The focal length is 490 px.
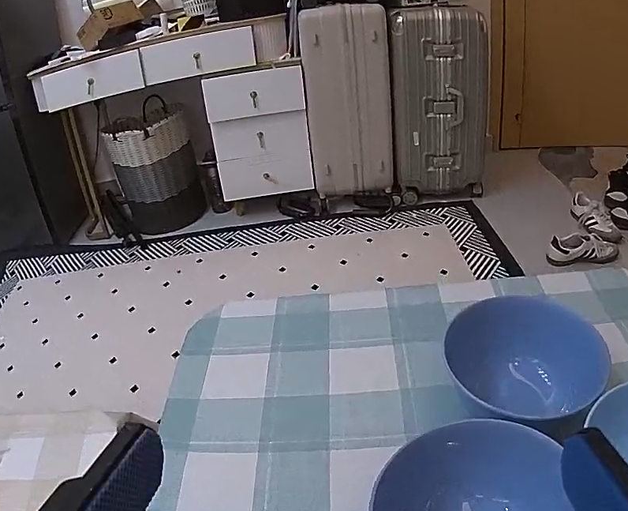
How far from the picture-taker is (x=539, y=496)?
1.270 feet

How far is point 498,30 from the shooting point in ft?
7.40

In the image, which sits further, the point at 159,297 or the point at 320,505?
the point at 159,297

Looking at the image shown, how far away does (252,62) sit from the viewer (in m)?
1.83

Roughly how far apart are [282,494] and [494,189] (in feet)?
6.78

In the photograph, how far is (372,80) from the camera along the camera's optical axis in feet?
6.13

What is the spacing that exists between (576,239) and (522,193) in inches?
19.89

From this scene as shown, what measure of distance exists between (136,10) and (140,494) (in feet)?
7.29

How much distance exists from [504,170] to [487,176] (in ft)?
0.43

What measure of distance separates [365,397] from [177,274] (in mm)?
1453

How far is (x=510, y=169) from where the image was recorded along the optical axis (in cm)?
242.1

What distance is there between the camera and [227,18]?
1.77 metres

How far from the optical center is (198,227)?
2223mm

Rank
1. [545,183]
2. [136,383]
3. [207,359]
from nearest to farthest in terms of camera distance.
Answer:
[207,359]
[136,383]
[545,183]

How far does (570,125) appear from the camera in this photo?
2562 millimetres

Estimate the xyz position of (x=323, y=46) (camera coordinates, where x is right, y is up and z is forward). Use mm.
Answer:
(25, 825, 1782)

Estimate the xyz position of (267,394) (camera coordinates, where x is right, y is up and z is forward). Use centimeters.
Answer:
(-6.6, -18.6, 63.3)

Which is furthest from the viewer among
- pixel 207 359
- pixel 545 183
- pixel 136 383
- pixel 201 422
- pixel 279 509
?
pixel 545 183

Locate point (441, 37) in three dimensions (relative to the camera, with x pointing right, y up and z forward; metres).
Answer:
(0.492, 0.885, 1.759)

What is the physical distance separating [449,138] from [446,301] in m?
1.42

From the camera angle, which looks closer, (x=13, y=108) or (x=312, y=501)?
(x=312, y=501)

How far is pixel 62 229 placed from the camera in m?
2.18

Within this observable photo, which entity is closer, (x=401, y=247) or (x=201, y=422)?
(x=201, y=422)
